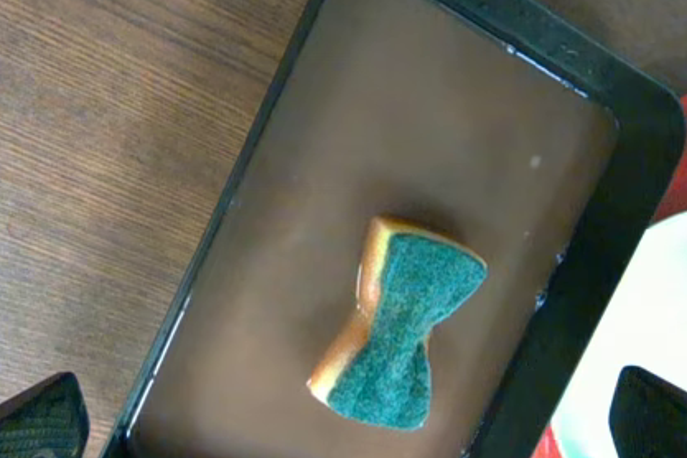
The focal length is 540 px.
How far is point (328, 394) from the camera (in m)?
0.236
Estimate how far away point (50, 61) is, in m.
0.219
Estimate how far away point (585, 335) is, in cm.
26.2
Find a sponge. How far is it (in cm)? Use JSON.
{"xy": [422, 274], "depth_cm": 23.7}
